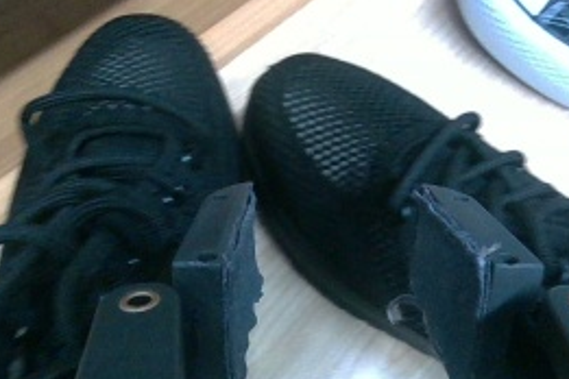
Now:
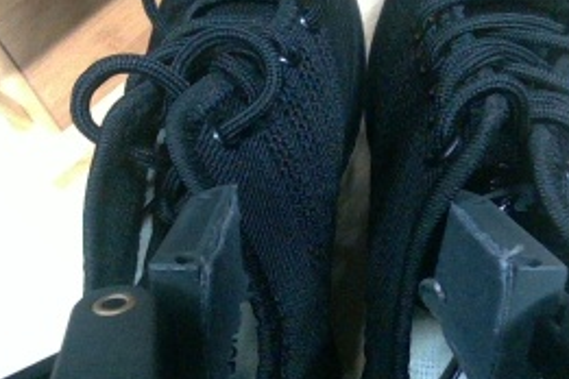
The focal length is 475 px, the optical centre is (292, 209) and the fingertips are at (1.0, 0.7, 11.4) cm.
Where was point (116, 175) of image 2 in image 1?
out of view
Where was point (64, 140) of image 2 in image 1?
out of view
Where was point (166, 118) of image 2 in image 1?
[49, 281]
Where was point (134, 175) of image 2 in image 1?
[10, 338]
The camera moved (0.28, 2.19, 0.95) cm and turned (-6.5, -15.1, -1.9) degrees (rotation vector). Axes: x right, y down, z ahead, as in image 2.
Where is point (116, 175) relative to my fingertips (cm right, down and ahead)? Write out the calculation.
Same point in image 1: out of view, so can't triangulate
Depth ≈ 10.4 cm
Right of the camera = (x − centre x) × depth ÷ focal length = (116 − 292) × 10.4 ÷ 475 = -3.9 cm
Down from the camera = (y − centre y) × depth ÷ focal length = (175 − 209) × 10.4 ÷ 475 = -0.7 cm
Offset = (right, down, depth) − fingertips = (-3.9, -0.7, 10.4) − (1.0, 0.7, 11.4) = (-4.9, -1.4, -1.0) cm
Between the fingers? maybe
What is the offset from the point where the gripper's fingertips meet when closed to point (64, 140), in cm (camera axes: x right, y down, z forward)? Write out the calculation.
Same point in image 1: out of view, so can't triangulate
Depth ≈ 24.1 cm
Right of the camera = (x − centre x) × depth ÷ focal length = (64 − 292) × 24.1 ÷ 475 = -11.6 cm
Down from the camera = (y − centre y) × depth ÷ focal length = (140 − 209) × 24.1 ÷ 475 = -3.5 cm
Offset = (right, down, depth) − fingertips = (-11.6, -3.5, 24.1) − (1.0, 0.7, 11.4) = (-12.6, -4.2, 12.7) cm
Between the fingers? no
